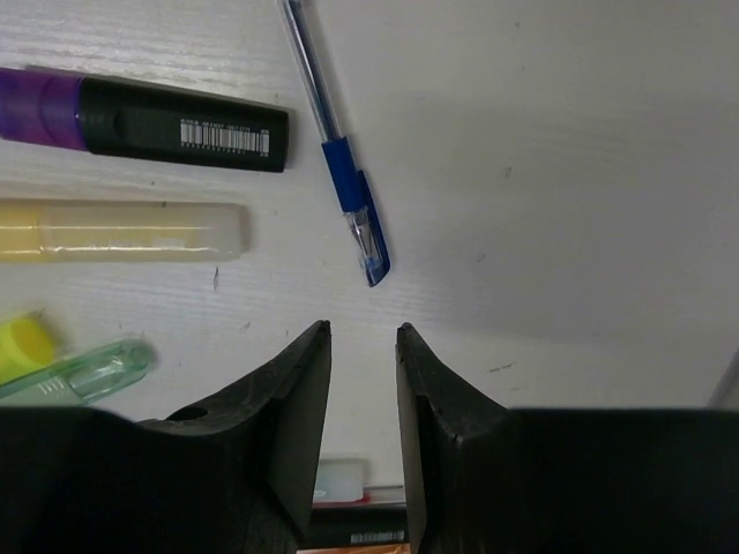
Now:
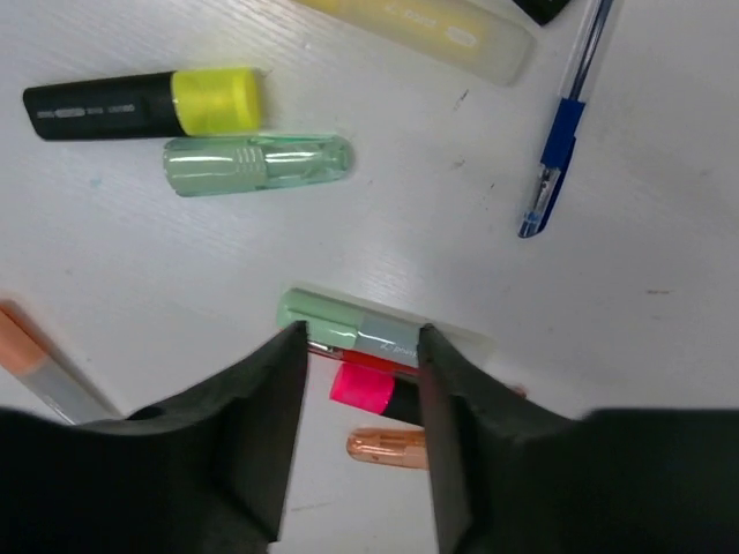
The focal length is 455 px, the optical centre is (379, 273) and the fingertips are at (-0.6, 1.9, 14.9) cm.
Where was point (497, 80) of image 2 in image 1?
[227, 256]
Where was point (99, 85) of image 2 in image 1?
out of view
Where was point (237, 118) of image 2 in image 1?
[16, 363]
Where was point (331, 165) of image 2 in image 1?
[131, 369]
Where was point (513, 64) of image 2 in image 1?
[232, 240]
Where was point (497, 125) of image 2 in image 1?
[258, 284]
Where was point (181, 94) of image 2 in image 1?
out of view
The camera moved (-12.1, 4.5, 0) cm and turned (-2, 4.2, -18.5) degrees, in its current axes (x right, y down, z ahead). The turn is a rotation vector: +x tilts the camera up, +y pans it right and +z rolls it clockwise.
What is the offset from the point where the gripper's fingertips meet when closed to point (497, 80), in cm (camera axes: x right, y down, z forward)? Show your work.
Same point in image 1: (227, 256)
Lens distortion: small
With the camera's turn undone = (227, 256) rotated by (2, -4.2, 18.5) degrees = (205, 185)
Shift in x = 205 - 497 = -292 px
Pixels from centre = 205 - 379 = -174 px
Depth = (focal length · move right - pixels from centre · move ahead) / shift = (455 · (-12.1) - (-174) · 0) / (-292) = (-5505.5 - 0) / (-292) = -5505.5 / (-292) = 18.9 cm
Right of the camera = (x - centre x) · depth / focal length = (497 - 379) · 18.9 / 455 = 4.9 cm
Down from the camera = (y - centre y) · depth / focal length = (80 - 273) · 18.9 / 455 = -8.0 cm
Offset = (right, down, depth) - fingertips = (4.9, -8.0, 18.9) - (-0.6, 1.9, 14.9) = (5.5, -9.9, 4.0) cm
Between the fingers? no
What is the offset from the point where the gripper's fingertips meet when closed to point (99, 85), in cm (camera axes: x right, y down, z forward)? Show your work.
Same point in image 1: out of view, so can't triangulate
Depth by eye ≈ 19.5 cm
Right of the camera ≈ -12.2 cm
Down from the camera ≈ -8.2 cm
Offset = (right, down, depth) - fingertips = (-12.2, -8.2, 19.5) - (-0.6, 1.9, 14.9) = (-11.6, -10.1, 4.6) cm
Between the fingers? no
